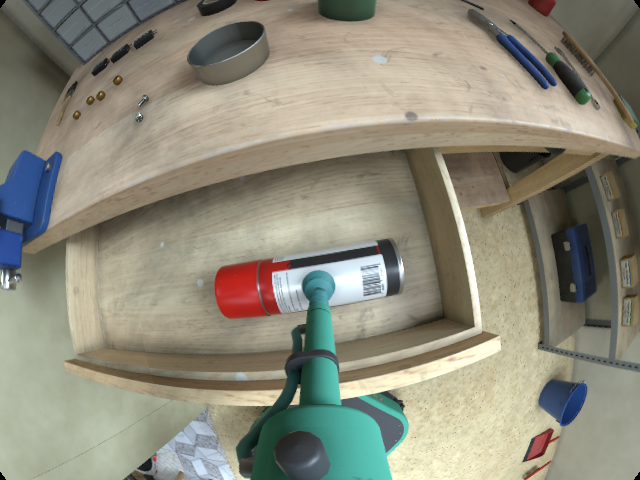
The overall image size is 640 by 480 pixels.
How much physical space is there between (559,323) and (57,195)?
1890 mm

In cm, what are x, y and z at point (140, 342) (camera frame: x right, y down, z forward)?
(-30.4, 17.3, 29.6)

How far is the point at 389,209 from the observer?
0.314 metres

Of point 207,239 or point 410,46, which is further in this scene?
point 207,239

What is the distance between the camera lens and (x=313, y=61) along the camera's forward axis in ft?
0.589

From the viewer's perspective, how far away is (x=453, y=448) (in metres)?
0.802

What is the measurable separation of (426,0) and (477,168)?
2.572ft

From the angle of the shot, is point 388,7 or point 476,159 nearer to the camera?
point 388,7

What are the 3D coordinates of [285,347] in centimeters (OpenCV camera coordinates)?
(-4.5, 14.1, 28.8)

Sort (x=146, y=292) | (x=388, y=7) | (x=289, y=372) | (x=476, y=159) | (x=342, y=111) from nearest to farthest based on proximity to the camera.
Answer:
(x=289, y=372) → (x=342, y=111) → (x=388, y=7) → (x=146, y=292) → (x=476, y=159)

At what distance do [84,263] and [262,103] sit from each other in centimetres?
44.1

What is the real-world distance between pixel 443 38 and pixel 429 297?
335 mm

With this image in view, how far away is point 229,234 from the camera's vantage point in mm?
319

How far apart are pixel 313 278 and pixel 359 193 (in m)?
0.154

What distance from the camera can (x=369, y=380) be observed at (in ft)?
0.591

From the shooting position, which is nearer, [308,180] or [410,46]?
[410,46]

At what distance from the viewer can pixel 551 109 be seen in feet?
0.536

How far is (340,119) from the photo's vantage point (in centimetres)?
16.5

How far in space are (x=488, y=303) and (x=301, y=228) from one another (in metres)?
1.115

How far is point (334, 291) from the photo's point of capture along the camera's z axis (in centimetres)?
22.9

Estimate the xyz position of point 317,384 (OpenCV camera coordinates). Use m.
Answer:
(-0.001, 0.060, 0.087)

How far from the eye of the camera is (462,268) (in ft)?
0.744

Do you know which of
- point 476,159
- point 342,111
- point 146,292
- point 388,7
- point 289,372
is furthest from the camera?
point 476,159
